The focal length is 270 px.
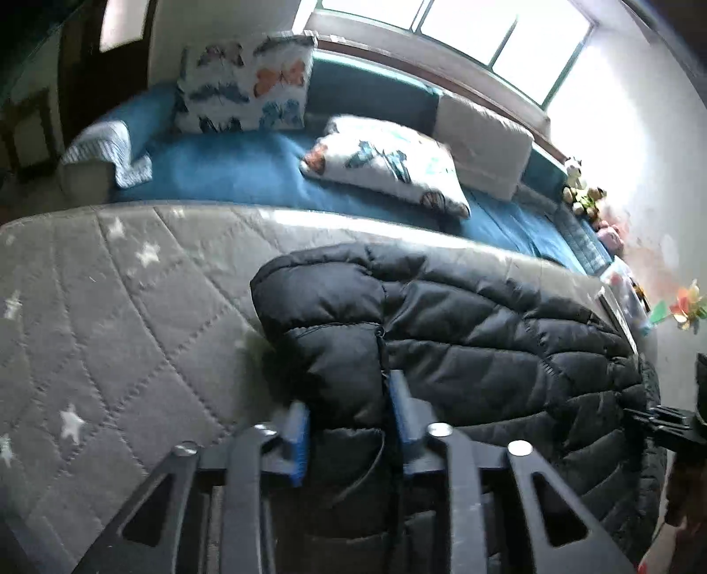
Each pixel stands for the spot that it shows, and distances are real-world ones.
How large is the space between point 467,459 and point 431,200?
978 mm

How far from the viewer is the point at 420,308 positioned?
0.16 m

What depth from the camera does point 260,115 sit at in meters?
0.96

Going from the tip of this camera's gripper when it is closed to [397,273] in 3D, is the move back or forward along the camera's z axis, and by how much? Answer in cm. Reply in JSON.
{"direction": "forward", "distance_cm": 4.7}

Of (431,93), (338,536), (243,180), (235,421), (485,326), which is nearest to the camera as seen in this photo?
(338,536)

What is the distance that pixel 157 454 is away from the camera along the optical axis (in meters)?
0.10

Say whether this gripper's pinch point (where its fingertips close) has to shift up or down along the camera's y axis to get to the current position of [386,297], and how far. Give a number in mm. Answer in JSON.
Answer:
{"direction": "up", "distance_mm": 39}

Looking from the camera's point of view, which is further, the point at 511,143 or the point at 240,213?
the point at 511,143

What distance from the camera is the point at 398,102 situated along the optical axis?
1.07 meters

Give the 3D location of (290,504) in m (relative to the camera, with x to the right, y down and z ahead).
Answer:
(-0.027, 0.087, 0.092)

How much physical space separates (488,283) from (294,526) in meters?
0.20

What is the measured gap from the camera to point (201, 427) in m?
0.12

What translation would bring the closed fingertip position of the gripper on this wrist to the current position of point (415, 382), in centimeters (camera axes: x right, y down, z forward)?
(3.4, 0.9, 1.3)

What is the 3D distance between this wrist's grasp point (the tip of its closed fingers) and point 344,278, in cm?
5.0

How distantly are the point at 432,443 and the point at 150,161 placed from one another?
1095 mm

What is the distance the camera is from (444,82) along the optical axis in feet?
3.92

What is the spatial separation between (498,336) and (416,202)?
0.85 metres

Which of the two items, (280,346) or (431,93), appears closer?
(280,346)

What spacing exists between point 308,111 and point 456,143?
30.35 inches

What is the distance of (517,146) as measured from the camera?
1148 millimetres

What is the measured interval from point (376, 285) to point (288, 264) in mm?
51

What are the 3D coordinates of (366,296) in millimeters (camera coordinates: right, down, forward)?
(6, -4, 140)

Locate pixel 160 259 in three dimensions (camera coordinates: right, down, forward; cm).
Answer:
(-13.9, -3.2, 15.7)

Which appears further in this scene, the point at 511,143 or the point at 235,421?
the point at 511,143

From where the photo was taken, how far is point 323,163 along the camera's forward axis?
0.82 m

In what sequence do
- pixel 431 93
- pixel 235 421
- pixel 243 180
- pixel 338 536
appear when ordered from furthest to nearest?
pixel 431 93 > pixel 243 180 > pixel 235 421 > pixel 338 536

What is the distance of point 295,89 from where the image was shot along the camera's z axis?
0.92m
